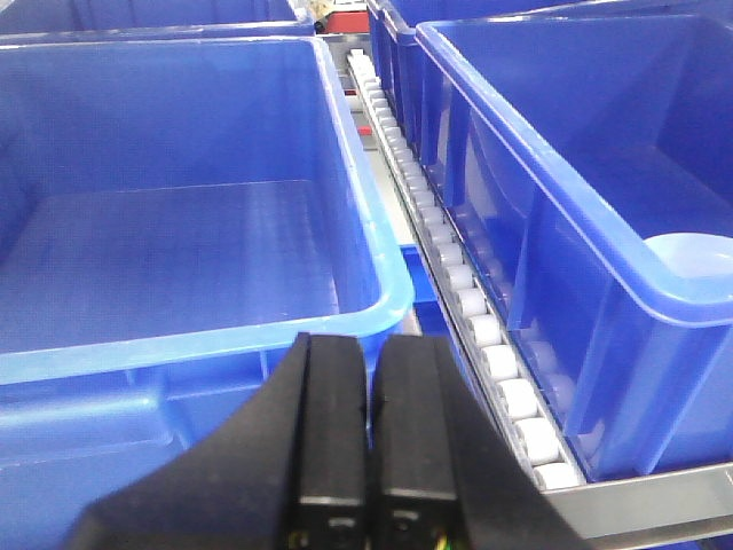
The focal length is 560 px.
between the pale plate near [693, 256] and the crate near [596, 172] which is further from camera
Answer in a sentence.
Out of the pale plate near [693, 256] and the crate near [596, 172], the one further from the camera is the crate.
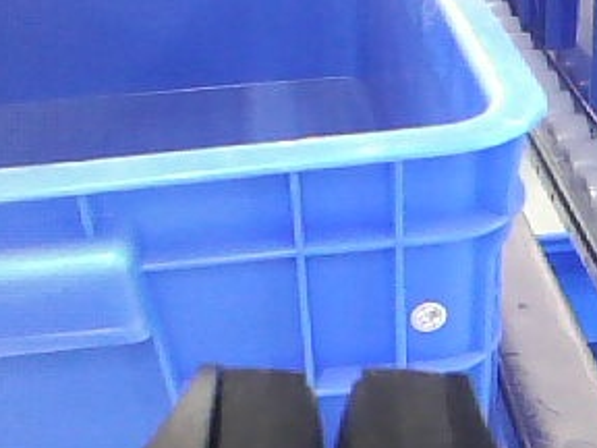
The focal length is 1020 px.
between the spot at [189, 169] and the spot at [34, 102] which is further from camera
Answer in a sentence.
Out of the spot at [189, 169] and the spot at [34, 102], the one further from the camera is the spot at [34, 102].
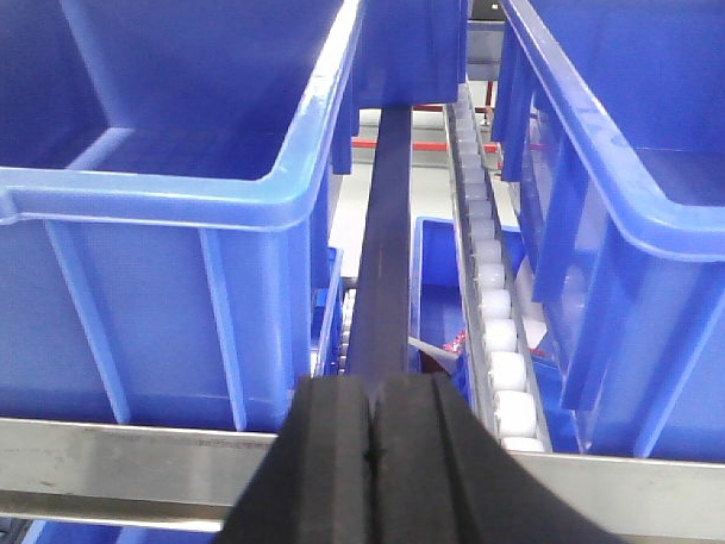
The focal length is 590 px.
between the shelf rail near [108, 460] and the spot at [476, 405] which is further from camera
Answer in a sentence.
Out of the shelf rail near [108, 460] and the spot at [476, 405], the one further from the camera is the spot at [476, 405].
